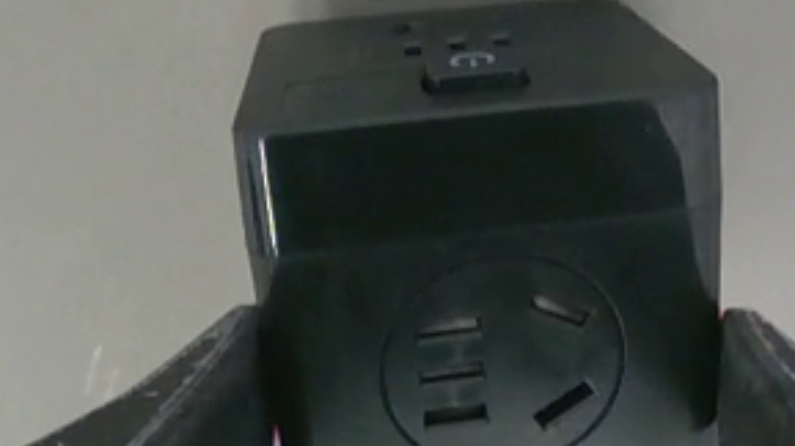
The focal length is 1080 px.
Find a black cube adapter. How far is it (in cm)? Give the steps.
Location: (485, 188)
Edge pixels: (256, 290), (716, 244)
Size in the image = √((716 − 256)² + (290 − 244)²) = 462 px
Real size ≈ 5.6 cm
Depth = focal length × real size / size in the image = 1080 × 5.6 / 462 = 13.1 cm
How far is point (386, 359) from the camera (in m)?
0.131
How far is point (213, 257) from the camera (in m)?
0.203
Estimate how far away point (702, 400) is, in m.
0.140
